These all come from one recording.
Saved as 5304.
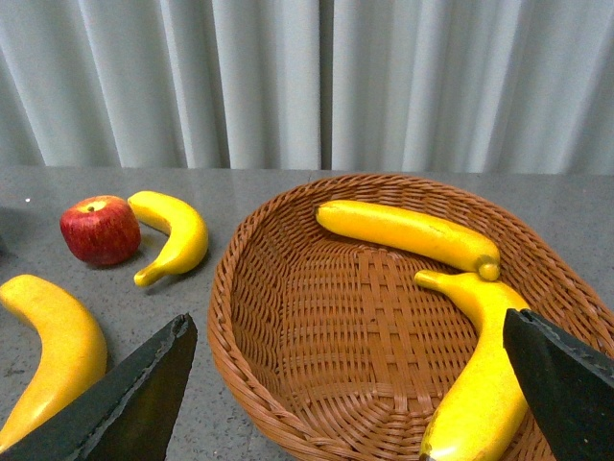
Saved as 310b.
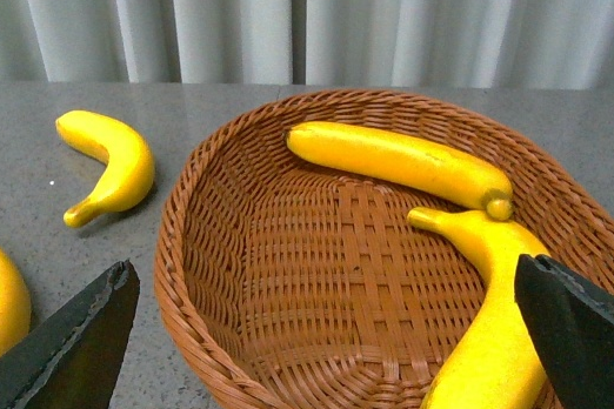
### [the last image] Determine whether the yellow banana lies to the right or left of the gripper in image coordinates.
Right

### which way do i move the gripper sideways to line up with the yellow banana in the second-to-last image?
Left

